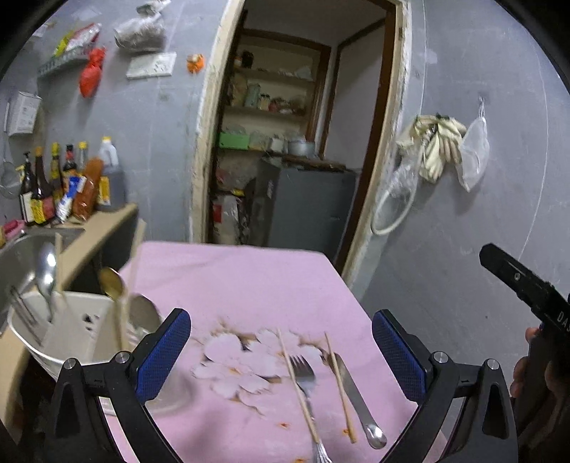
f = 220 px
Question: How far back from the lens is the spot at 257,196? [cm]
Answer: 149.7 cm

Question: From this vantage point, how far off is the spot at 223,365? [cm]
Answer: 24.8 cm

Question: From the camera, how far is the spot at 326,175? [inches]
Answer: 45.8 in

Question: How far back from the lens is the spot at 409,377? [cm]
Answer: 6.2 cm

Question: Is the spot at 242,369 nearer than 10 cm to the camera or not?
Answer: no

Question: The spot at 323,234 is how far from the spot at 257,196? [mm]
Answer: 535 mm

